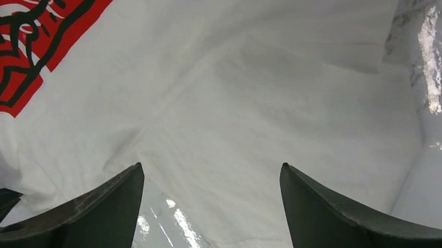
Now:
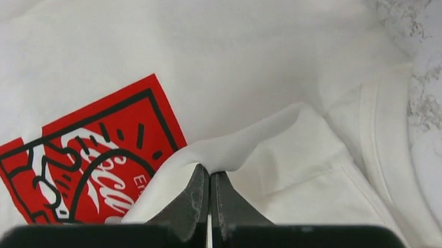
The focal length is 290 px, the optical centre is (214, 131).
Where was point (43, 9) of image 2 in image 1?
out of view
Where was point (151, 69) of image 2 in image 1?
out of view
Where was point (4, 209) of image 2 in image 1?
out of view
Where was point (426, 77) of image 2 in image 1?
out of view
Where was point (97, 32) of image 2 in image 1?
out of view
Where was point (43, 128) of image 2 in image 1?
out of view
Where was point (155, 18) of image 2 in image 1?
out of view
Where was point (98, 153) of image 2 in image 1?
out of view
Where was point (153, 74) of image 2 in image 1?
out of view
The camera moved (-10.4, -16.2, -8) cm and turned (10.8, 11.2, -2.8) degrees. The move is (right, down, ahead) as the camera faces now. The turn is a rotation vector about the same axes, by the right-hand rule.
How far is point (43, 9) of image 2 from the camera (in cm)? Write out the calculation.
Match in image 1: out of view, so can't triangulate
Depth: about 25.5 cm
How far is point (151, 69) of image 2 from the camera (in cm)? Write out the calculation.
Match in image 1: out of view, so can't triangulate
Depth: about 24.2 cm
